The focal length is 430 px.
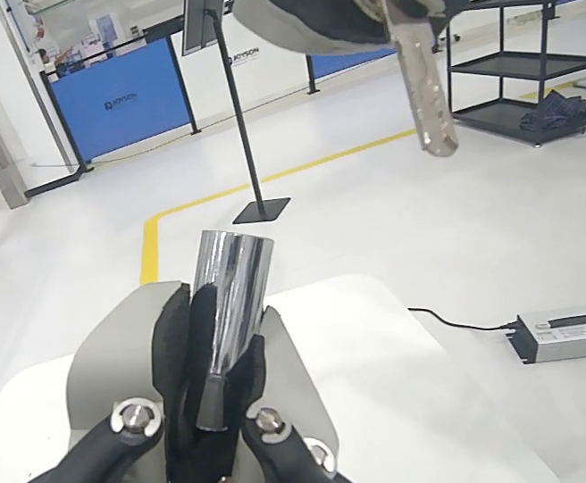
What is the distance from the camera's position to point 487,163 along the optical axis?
2.595 m

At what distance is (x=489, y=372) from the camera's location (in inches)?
50.90

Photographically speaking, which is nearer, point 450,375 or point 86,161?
point 450,375

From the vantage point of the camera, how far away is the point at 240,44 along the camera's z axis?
5.074 metres

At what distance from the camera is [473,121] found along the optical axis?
3127 millimetres

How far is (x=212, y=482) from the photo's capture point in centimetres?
9.7

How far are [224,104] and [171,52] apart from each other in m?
0.826

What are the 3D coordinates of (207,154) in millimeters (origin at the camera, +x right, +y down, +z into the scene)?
(-806, -831, 4207)

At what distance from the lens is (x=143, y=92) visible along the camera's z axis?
4.964m

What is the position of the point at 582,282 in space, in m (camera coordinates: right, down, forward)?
(0.921, 0.140, 1.597)

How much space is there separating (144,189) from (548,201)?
9.391ft

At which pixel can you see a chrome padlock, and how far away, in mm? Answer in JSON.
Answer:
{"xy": [233, 304], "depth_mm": 102}

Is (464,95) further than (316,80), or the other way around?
(316,80)

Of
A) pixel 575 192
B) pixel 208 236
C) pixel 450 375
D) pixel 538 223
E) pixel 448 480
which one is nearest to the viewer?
pixel 208 236

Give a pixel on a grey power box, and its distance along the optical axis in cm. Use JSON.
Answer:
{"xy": [578, 337], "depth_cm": 127.0}

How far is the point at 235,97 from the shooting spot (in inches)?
93.95

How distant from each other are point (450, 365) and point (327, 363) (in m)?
0.127

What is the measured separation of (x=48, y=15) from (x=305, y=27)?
20.073ft

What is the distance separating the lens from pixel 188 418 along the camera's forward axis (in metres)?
0.096
